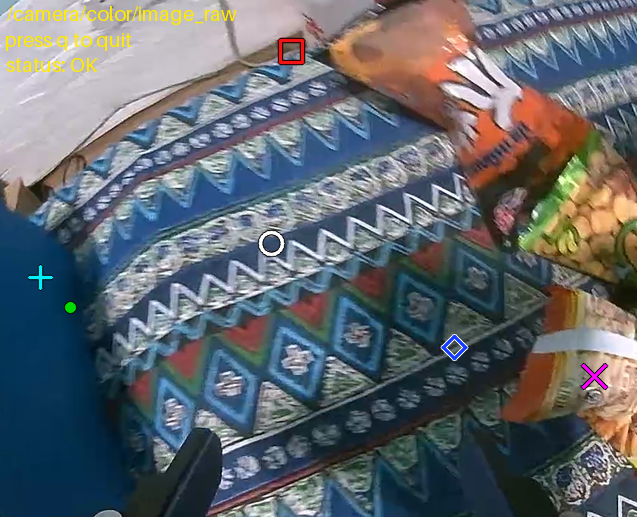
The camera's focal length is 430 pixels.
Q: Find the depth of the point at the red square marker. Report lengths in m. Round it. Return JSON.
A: {"estimate_m": 0.87}
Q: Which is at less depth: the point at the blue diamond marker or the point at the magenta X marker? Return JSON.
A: {"estimate": "point at the magenta X marker"}
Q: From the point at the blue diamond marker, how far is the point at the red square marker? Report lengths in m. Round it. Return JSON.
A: {"estimate_m": 0.83}
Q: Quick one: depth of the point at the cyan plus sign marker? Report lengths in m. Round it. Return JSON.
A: {"estimate_m": 0.23}
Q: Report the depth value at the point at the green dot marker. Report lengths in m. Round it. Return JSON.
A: {"estimate_m": 0.25}
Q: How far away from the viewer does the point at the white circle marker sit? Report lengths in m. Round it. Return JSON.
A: {"estimate_m": 0.24}
